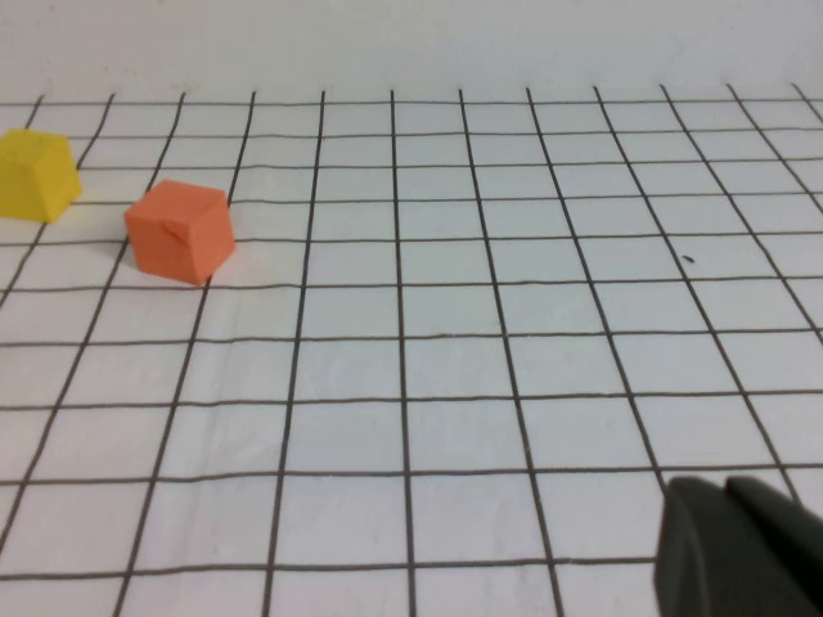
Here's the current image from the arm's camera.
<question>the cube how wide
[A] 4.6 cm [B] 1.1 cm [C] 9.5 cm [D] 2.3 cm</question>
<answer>A</answer>
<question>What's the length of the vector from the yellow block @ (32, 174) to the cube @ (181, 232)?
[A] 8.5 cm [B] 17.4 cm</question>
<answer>A</answer>
